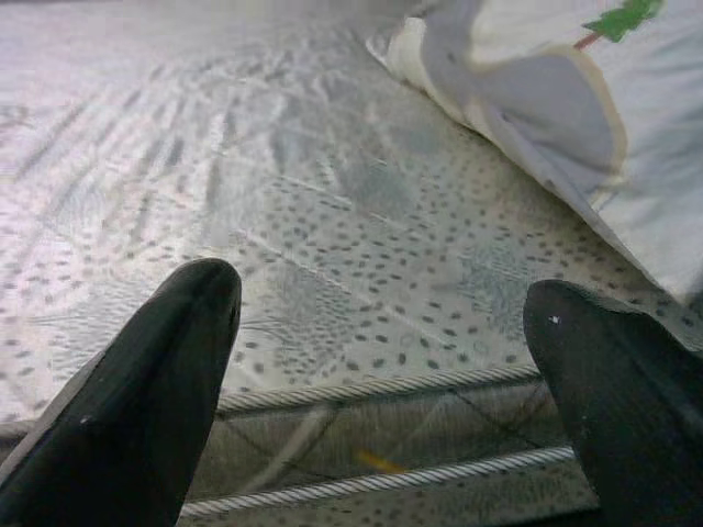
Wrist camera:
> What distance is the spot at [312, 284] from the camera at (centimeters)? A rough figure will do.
34 centimeters.
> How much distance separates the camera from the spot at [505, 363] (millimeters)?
288 millimeters.
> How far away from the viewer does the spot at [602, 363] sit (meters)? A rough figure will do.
0.07 meters.
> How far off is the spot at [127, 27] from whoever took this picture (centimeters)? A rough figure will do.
98 centimeters.
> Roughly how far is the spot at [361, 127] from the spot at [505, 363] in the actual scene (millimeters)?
372 millimeters.
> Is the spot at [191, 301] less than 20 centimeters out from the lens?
Yes.
